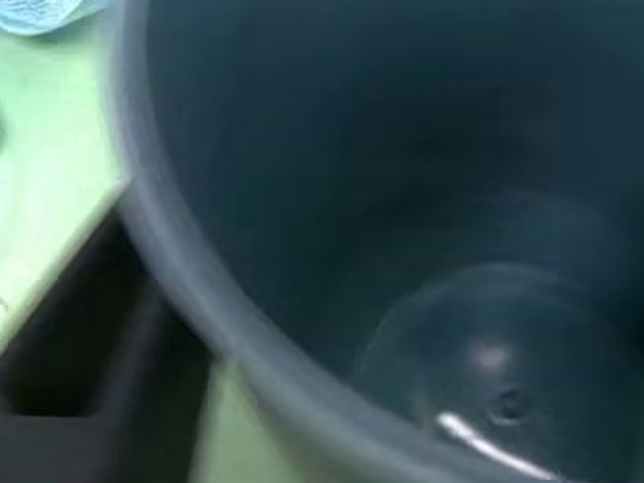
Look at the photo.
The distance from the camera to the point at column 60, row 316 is 9 centimeters.
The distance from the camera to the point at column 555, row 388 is 15 centimeters.
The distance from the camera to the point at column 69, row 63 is 20 centimeters.
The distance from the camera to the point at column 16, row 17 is 18 centimeters.
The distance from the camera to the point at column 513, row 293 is 16 centimeters.
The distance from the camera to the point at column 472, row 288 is 16 centimeters.
